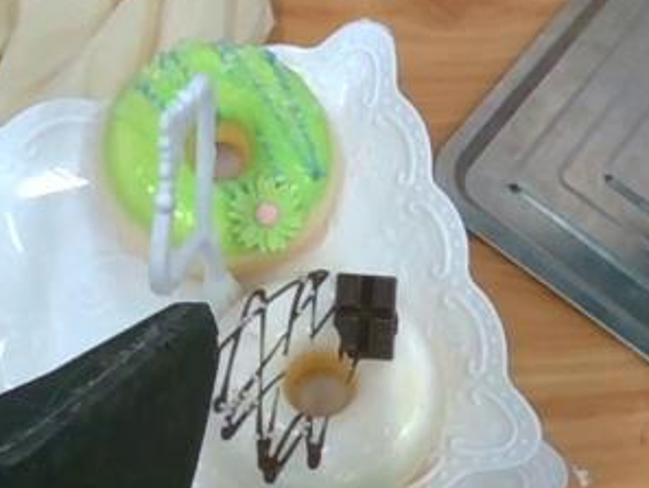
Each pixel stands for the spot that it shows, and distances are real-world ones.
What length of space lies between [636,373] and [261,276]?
0.356m

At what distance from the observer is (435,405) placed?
254 millimetres

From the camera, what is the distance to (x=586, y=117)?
595 mm

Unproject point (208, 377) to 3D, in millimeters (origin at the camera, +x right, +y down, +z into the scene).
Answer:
(-17, 21, 152)

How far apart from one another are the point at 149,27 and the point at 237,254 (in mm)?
293

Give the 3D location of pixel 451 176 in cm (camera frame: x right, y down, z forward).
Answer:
(7.9, -4.1, 57.1)

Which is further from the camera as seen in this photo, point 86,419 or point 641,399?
point 641,399

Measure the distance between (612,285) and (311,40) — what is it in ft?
0.810

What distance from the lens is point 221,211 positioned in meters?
0.242

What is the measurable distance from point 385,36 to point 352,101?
0.081ft

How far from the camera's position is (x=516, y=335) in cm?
54.5

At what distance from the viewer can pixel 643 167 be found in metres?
0.583

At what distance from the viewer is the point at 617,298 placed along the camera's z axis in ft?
1.809

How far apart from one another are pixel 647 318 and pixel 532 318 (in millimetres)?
71

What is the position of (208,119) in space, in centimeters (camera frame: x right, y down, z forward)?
(-2.7, -3.0, 23.3)

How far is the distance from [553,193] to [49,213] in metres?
0.382

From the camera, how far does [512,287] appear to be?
1.821 feet

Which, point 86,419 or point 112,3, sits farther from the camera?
point 112,3

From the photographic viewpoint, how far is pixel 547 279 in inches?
21.65

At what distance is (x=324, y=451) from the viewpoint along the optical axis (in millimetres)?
234
